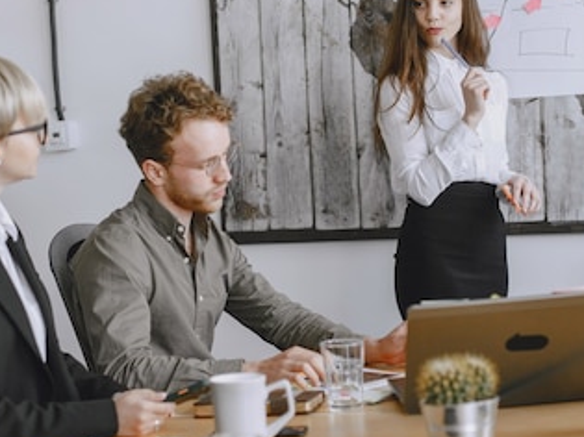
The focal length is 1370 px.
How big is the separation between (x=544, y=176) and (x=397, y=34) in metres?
0.59

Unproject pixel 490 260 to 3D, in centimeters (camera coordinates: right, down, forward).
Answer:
(52, 11, 356)

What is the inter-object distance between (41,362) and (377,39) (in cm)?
200

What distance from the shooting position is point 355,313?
406 centimetres

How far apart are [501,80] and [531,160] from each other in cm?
27

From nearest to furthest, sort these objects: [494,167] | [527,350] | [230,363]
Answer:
[527,350]
[230,363]
[494,167]

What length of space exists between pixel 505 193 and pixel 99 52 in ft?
4.80

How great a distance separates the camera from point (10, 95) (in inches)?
89.7

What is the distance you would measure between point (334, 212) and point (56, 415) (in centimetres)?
212

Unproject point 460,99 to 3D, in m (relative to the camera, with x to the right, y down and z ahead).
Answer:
(0.45, -0.32, 3.64)

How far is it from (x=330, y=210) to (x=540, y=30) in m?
0.81

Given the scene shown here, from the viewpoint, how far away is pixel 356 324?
159 inches

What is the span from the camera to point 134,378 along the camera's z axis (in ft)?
7.99

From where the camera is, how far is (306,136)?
4.05 meters

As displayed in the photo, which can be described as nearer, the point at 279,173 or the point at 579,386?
the point at 579,386

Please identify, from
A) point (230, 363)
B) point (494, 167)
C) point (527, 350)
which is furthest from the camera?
point (494, 167)

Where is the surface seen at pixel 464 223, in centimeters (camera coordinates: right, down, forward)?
(45, 1, 356)

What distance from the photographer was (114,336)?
248 cm

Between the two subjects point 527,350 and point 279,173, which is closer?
point 527,350

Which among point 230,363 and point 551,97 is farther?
point 551,97

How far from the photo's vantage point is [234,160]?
4138mm

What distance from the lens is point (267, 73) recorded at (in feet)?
13.4

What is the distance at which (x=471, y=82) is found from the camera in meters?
3.54
